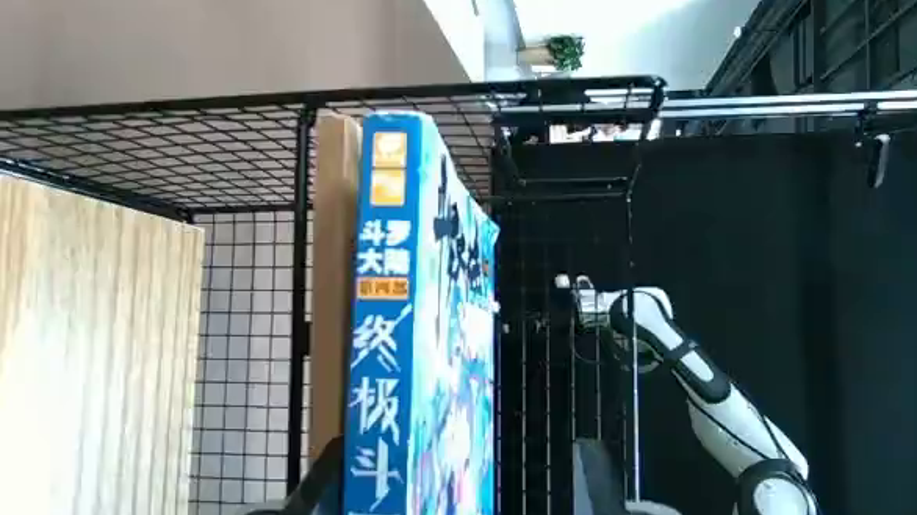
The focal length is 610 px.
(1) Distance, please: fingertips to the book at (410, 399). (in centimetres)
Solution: 3.0 centimetres.
